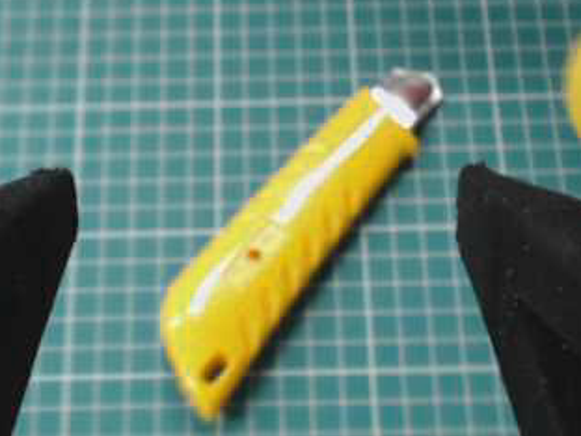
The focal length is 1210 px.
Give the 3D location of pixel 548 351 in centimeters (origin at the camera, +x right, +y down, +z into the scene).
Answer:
(2.8, 1.4, 13.3)

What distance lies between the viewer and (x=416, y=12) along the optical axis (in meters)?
0.440

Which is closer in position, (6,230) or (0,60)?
(6,230)

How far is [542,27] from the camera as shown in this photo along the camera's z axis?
438 mm

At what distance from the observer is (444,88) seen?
429 mm

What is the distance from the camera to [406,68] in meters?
0.432

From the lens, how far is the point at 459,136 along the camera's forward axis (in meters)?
0.422

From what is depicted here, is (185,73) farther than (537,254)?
Yes

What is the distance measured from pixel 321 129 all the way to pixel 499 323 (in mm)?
276

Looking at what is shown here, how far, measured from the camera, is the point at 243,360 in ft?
1.239

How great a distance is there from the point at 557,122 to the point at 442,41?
0.164 ft

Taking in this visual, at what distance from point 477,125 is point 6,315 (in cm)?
31.3

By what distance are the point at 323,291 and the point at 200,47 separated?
102 millimetres

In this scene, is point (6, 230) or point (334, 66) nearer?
point (6, 230)

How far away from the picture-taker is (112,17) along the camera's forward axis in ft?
1.445

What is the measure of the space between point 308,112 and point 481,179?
0.282m

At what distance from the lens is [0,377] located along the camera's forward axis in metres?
0.128

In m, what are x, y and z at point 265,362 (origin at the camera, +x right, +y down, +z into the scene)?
(-0.008, 0.046, 0.393)

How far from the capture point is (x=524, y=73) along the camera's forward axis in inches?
16.98

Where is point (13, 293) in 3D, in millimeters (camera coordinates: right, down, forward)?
(-30, 8, 129)

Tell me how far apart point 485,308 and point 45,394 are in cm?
26.7
